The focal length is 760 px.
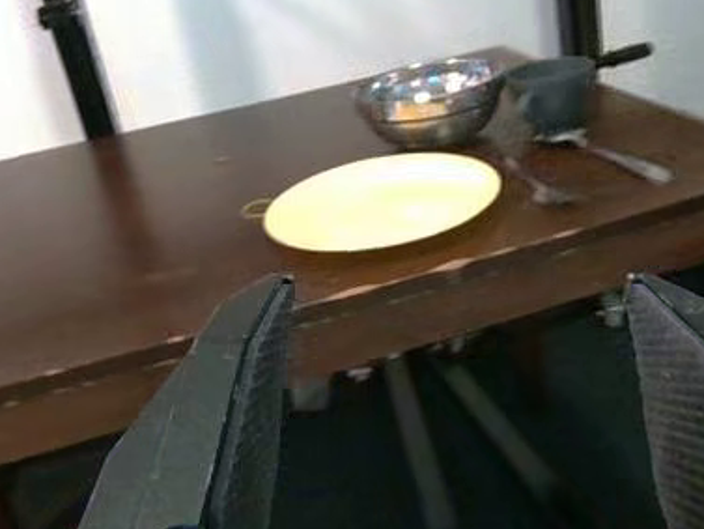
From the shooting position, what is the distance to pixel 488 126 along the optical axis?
775 millimetres

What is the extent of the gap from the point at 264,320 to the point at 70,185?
829 mm

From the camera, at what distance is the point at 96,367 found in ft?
1.704

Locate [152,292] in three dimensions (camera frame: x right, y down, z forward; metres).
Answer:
(-0.153, 0.020, 0.588)

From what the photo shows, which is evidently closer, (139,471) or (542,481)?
(139,471)

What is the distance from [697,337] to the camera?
8.8 centimetres

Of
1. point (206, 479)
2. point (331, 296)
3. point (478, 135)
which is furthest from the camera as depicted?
point (478, 135)

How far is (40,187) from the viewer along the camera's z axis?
87.6cm

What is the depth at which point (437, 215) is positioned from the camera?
0.590 m

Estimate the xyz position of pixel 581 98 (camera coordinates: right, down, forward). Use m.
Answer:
(0.220, -0.159, 0.702)

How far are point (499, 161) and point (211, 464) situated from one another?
0.640 metres

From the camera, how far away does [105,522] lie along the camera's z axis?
0.071 metres

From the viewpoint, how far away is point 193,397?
0.083 m

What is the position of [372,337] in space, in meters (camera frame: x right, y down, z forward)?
(0.015, 0.051, 0.544)

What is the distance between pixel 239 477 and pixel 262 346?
0.054ft

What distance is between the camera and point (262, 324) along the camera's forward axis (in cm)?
9.5

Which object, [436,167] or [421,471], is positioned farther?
[421,471]

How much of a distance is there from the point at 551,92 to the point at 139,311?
0.422 meters

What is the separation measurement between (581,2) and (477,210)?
0.752 meters

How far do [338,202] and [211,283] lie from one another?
0.144m

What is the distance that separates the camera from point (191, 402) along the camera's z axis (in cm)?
8.3

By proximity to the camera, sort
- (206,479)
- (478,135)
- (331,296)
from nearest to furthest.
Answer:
(206,479) → (331,296) → (478,135)

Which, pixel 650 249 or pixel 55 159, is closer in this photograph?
pixel 650 249
